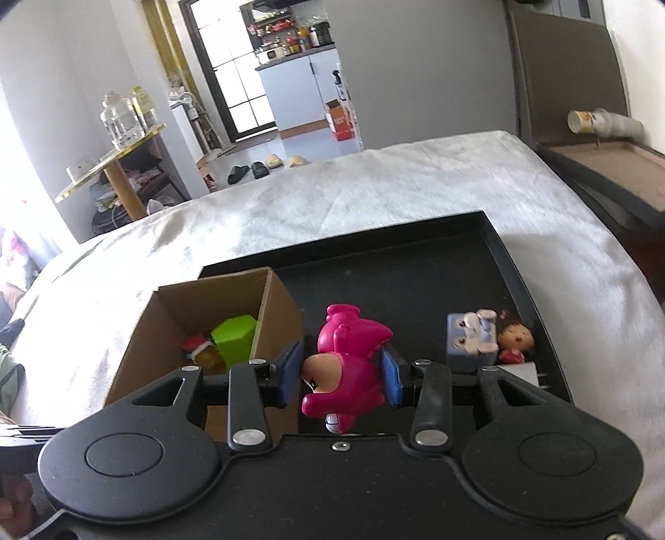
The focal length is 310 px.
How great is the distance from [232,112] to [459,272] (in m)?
3.319

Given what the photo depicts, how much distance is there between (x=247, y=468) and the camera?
47 mm

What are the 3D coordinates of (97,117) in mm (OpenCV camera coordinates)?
(-1484, -948, 1260)

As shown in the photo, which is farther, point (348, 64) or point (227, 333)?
point (348, 64)

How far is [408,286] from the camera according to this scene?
1.146ft

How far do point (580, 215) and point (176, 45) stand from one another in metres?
3.587

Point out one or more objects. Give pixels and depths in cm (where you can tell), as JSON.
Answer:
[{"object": "brown side shelf", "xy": [614, 174]}, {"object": "box", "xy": [274, 299], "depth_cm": 26.1}, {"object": "blue-grey cube toy", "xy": [469, 340], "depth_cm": 24.0}, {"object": "small red-dressed doll", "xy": [515, 340], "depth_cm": 23.8}]

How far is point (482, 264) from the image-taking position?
1.123ft

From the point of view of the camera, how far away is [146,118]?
869 mm

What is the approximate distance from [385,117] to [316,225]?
1.195 metres

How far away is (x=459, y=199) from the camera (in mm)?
462

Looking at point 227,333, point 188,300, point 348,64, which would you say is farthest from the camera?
point 348,64

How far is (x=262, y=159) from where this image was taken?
2.347 meters

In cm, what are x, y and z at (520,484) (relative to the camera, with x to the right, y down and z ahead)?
(3.2, 3.7, 3.9)

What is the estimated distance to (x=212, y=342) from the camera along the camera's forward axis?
328mm

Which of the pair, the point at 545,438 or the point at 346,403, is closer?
the point at 545,438

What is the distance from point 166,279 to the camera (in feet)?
1.731

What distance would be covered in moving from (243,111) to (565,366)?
11.275ft
